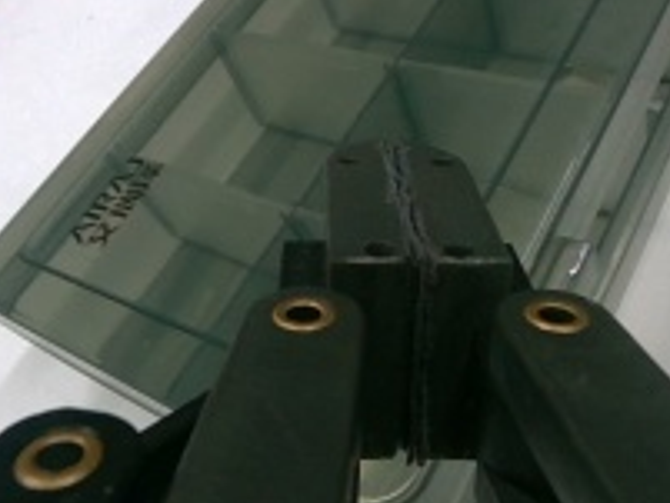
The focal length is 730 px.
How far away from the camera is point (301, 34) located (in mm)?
240

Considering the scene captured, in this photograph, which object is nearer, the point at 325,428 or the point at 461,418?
the point at 325,428

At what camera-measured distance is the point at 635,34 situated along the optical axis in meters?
0.152

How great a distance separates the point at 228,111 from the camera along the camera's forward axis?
223mm

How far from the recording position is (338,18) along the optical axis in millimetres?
249

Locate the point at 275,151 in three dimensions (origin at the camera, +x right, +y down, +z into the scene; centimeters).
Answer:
(-1.9, -3.2, 23.2)

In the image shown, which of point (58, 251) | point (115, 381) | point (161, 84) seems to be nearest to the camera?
point (115, 381)

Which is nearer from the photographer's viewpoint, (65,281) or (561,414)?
(561,414)

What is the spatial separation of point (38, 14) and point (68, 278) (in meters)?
0.225

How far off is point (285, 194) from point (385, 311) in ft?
0.454

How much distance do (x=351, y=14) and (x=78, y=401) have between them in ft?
0.494

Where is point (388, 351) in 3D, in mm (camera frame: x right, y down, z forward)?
(7, 12, 89)

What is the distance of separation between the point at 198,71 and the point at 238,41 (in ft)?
0.048

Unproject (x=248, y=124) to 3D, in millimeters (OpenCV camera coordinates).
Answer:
(-28, -41, 231)

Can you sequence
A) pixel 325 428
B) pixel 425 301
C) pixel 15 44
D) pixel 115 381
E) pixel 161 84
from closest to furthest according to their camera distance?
pixel 325 428 → pixel 425 301 → pixel 115 381 → pixel 161 84 → pixel 15 44

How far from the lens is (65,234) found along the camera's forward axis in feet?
0.590

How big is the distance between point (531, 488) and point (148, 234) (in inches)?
4.60

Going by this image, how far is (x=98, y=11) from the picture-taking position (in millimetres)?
327

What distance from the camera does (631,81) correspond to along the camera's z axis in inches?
5.71

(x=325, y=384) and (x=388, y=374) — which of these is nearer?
(x=325, y=384)

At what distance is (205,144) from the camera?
219mm

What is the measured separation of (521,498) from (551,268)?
0.057 m

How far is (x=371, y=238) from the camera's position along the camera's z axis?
91 millimetres
